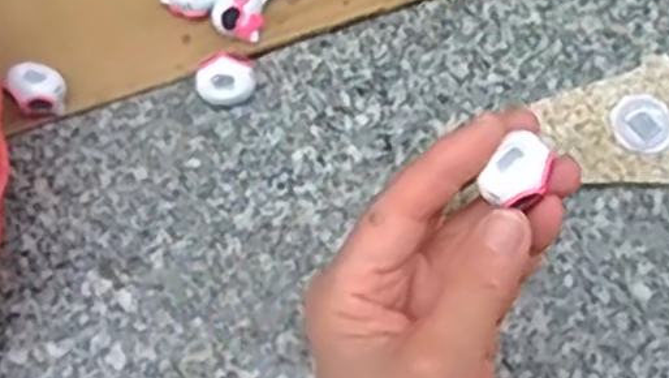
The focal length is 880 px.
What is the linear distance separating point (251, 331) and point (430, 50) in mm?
148

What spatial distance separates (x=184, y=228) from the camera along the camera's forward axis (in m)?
0.378

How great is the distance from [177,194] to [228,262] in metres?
0.038

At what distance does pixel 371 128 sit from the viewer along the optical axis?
0.388 m

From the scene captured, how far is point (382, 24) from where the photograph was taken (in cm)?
40.1

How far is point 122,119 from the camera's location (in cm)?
39.1

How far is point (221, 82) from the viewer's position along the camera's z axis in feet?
1.236

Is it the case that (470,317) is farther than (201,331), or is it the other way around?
(201,331)

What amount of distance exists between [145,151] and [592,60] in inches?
8.05

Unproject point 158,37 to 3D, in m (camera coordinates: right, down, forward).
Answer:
(-0.081, -0.069, 0.395)

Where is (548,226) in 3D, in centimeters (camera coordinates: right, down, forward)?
(7.0, 1.2, 29.1)

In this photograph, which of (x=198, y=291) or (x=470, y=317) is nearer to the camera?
(x=470, y=317)

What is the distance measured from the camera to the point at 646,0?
40.2 centimetres

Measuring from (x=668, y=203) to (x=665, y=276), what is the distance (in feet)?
0.102

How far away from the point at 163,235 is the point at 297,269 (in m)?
0.060

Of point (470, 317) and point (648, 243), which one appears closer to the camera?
point (470, 317)

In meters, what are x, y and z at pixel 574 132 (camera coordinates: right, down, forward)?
(0.103, -0.024, 0.378)

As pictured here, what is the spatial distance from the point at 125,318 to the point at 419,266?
0.438 feet

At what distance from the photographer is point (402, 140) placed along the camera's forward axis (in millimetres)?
386

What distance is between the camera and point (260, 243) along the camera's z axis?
0.376 meters

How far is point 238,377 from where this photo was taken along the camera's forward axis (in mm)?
362
